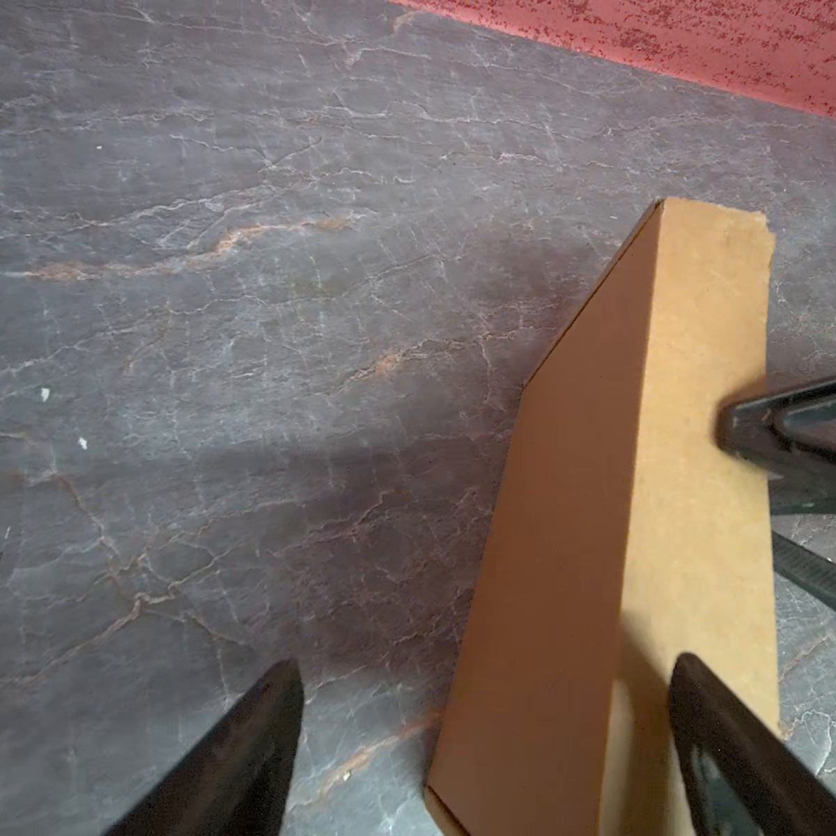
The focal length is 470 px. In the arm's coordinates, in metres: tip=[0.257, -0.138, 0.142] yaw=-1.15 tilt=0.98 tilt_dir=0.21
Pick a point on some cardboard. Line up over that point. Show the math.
Cardboard: pixel (627, 570)
Where the gripper would land: (391, 682)
Error right in the picture ≈ 0.036 m
Error up in the picture ≈ 0.022 m
Picture right, in the arm's axes = (cos(yaw), sin(yaw)) = (cos(-1.15), sin(-1.15)) = (0.408, -0.913)
Picture up, in the arm's axes = (-sin(yaw), cos(yaw)) = (0.913, 0.408)
Move = error right × picture right + error up × picture up = 0.036 × (0.408, -0.913) + 0.022 × (0.913, 0.408) = (0.035, -0.024) m
Goal = tip + move = (0.257, -0.138) + (0.035, -0.024) = (0.292, -0.162) m
Distance to move = √(0.035² + (-0.024)²) = 0.042 m
Lined up before the move (within 0.02 m)? 0.042 ≥ 0.02, so no
